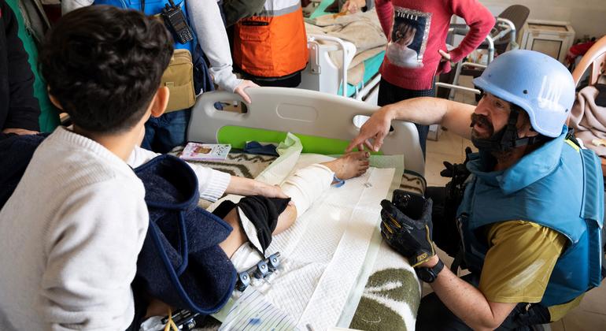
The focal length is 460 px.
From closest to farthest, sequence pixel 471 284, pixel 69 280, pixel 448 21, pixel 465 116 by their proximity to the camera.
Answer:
pixel 69 280, pixel 471 284, pixel 465 116, pixel 448 21

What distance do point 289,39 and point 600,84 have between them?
1.61 meters

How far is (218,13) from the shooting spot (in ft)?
6.14

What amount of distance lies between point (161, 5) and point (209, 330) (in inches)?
48.4

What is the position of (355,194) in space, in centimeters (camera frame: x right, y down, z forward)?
(19, 10, 164)

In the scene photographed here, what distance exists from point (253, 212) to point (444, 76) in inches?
101

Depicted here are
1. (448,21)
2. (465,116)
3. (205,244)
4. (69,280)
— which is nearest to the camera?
(69,280)

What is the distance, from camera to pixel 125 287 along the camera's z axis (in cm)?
82

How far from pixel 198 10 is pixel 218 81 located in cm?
30

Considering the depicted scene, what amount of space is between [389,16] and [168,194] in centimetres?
177

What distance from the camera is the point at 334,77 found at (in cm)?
261

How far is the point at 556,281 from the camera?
52.6 inches

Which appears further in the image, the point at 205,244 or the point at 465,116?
the point at 465,116

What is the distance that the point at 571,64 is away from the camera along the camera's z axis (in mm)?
3982

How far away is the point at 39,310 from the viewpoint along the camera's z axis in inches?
32.0

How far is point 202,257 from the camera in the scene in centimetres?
115

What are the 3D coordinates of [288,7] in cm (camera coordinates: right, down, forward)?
(-7, -80, 232)

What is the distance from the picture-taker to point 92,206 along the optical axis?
727 millimetres

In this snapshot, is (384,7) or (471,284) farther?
(384,7)

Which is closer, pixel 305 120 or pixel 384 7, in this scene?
pixel 305 120

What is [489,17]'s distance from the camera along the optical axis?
2.22 meters

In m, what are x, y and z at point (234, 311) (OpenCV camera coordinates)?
(-0.17, 0.37, 1.17)

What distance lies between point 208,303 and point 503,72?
1017mm
